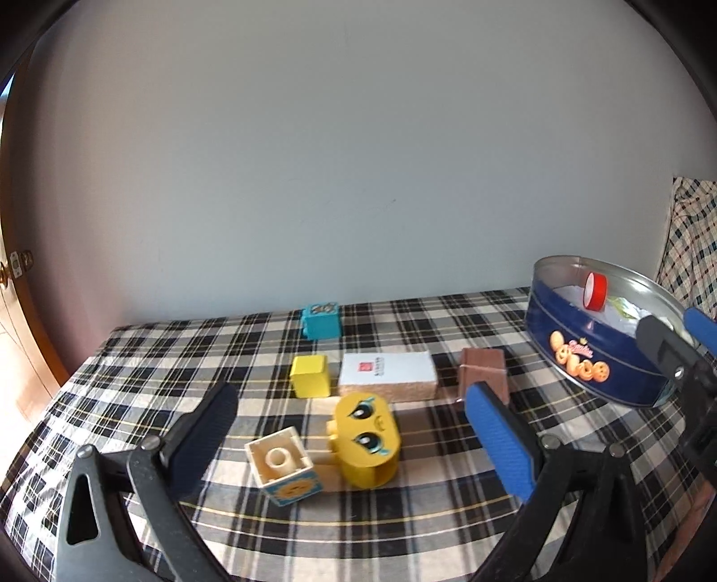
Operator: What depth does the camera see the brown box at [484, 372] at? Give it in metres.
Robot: 0.207 metres
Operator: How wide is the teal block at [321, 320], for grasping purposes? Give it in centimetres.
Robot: 4.5 centimetres
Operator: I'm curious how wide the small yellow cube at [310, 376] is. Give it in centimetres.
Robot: 3.3 centimetres
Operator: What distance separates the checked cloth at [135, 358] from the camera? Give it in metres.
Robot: 0.287 metres
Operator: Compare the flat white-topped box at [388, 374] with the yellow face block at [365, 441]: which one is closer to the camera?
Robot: The yellow face block
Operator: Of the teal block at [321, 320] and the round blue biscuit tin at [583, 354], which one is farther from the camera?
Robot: The teal block
